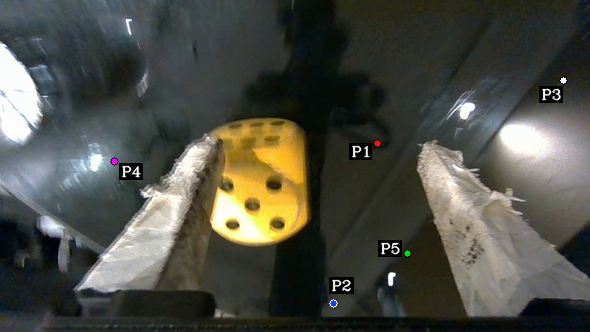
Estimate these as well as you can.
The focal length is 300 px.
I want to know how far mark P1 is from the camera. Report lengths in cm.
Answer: 18.2 centimeters.
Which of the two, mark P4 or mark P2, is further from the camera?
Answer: Mark P2.
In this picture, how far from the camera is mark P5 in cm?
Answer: 21.8 centimeters.
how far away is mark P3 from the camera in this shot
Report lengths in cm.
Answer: 16.4 centimeters.
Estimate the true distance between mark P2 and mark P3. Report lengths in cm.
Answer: 21.6 centimeters.
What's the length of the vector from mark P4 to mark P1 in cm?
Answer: 16.9 centimeters.
